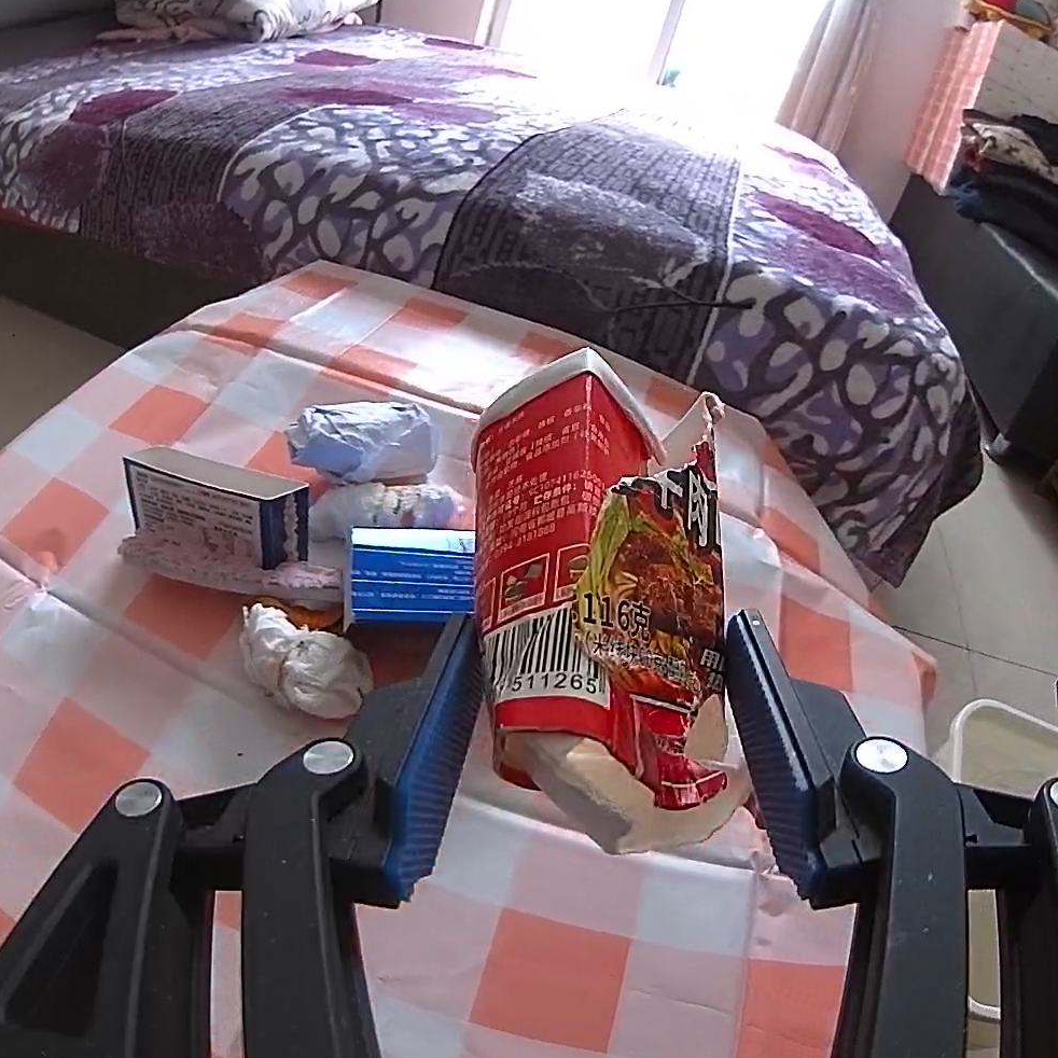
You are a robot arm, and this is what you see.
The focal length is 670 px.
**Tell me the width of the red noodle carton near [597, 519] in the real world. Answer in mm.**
44 millimeters.

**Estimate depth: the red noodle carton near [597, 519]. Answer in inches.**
4.3 inches.

